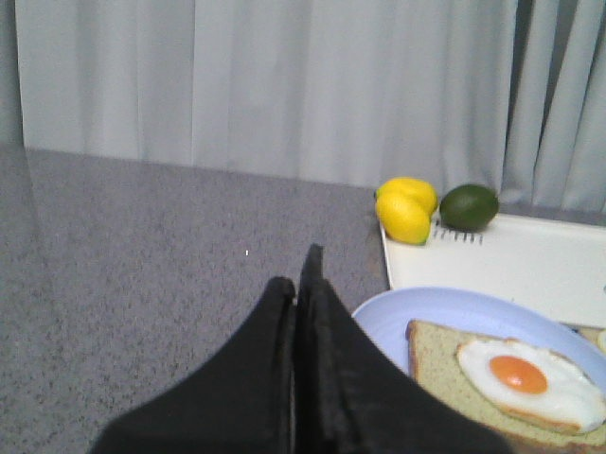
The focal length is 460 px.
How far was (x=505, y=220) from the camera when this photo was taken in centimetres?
69.5

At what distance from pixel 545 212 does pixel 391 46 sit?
374 mm

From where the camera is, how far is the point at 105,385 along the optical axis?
35.0 cm

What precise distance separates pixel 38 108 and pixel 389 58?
571 mm

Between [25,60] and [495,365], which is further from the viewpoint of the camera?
[25,60]

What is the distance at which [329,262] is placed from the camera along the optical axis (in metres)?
0.55

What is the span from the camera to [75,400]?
335mm

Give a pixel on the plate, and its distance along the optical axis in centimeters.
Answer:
[417,306], 45.1 centimeters

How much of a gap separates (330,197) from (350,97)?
0.527 ft

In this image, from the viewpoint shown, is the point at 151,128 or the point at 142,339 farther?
the point at 151,128

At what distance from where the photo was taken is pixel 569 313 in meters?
0.49

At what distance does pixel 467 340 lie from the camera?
399 mm

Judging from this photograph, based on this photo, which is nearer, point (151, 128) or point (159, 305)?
point (159, 305)

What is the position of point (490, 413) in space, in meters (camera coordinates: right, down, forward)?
(0.129, 0.144, 0.325)

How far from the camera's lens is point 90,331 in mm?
403

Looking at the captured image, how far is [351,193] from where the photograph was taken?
2.489 feet

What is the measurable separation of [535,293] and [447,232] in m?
0.15

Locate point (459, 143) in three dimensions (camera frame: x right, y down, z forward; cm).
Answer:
(25.1, -10.1, 74.9)
